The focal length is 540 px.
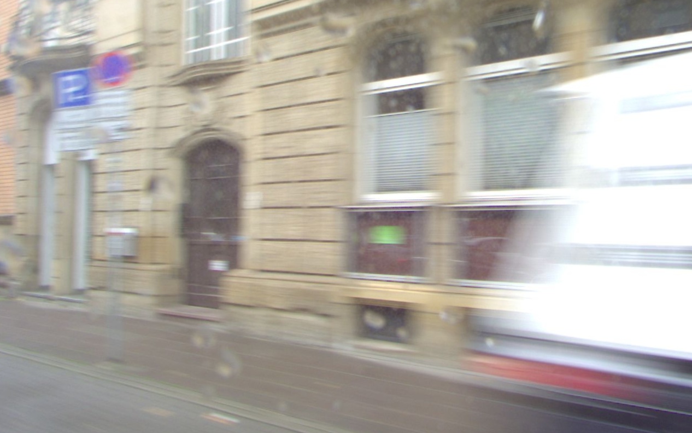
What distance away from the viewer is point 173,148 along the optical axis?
8.82 meters

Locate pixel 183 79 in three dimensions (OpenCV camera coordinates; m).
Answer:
(-2.43, -2.01, 8.51)

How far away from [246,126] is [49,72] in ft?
15.7

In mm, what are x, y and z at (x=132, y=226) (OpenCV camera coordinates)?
(-3341, 146, 9023)

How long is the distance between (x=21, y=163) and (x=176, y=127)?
4.66 metres

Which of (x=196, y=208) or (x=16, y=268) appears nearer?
(x=196, y=208)

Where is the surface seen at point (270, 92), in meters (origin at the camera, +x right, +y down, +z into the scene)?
(-0.98, -1.58, 7.28)

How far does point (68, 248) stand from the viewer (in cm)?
1056

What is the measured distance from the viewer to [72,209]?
34.8 feet

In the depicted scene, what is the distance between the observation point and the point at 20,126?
11562 millimetres

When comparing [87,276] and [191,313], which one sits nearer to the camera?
[191,313]

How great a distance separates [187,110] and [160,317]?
3.02 meters

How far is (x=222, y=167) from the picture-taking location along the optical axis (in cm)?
846

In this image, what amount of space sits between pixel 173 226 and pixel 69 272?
10.0 ft

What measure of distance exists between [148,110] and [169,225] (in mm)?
1765

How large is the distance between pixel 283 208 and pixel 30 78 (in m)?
7.31

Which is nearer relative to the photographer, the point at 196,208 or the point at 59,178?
the point at 196,208

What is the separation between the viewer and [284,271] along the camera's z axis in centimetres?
703

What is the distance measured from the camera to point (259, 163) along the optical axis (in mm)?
7321

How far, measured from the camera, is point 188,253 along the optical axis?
8.85 meters

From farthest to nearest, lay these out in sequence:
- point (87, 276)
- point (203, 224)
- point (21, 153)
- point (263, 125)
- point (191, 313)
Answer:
point (21, 153) > point (87, 276) > point (203, 224) > point (191, 313) > point (263, 125)

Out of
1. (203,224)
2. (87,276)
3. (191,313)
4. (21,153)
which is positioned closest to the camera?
(191,313)

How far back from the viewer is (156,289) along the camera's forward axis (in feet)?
28.1
